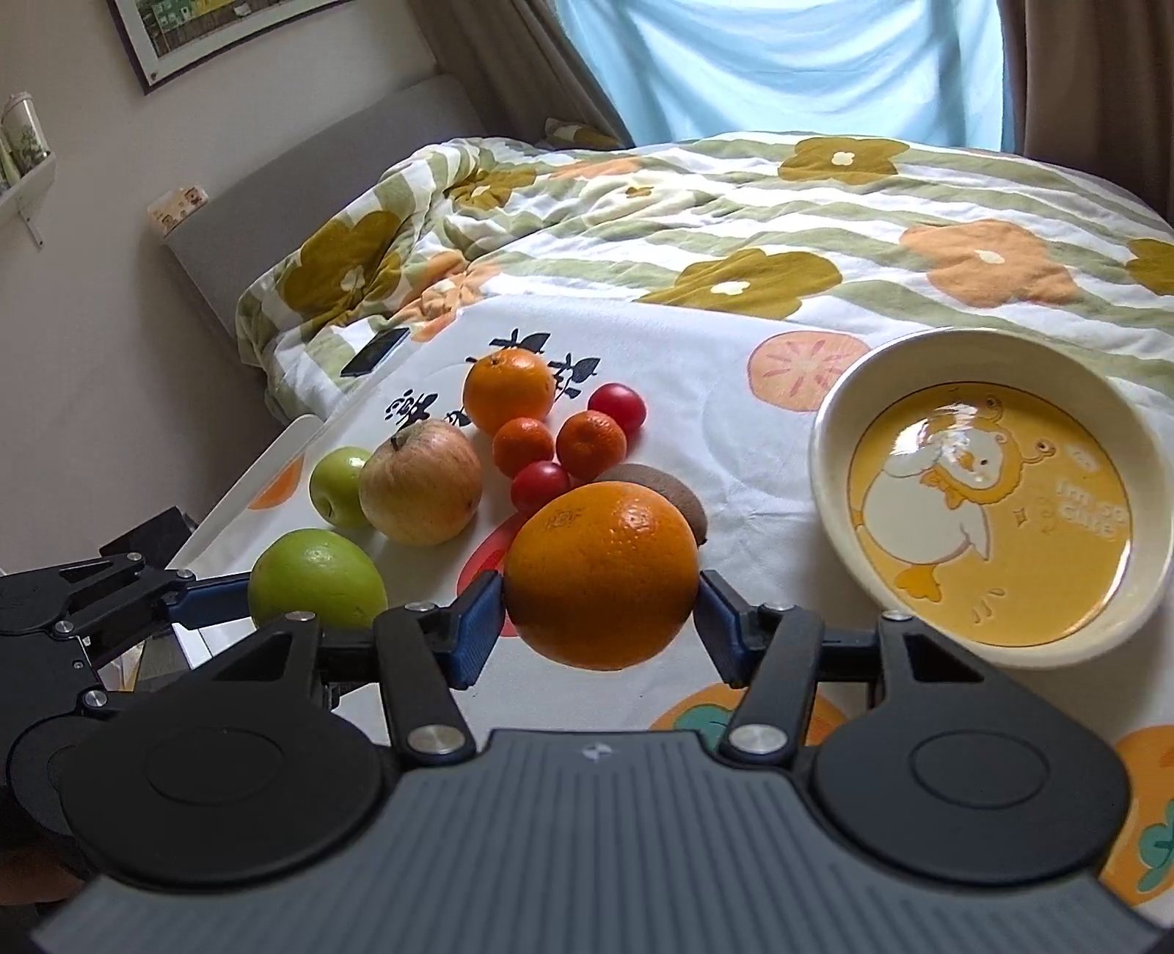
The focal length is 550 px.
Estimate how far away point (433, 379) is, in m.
0.450
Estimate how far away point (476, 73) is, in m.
1.505
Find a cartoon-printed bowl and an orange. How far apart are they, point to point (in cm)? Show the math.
Cartoon-printed bowl: at (992, 492), depth ~ 21.6 cm
Orange: at (601, 571), depth ~ 11.7 cm
Difference in the image plane ~ 19.4 cm
Depth difference = 21.6 - 11.7 = 9.9 cm
Distance = sqrt(difference in the image plane**2 + depth difference**2) = sqrt(19.4**2 + 9.9**2) = 21.8 cm
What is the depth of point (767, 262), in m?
0.749
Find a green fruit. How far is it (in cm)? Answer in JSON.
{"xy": [315, 571], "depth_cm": 17.2}
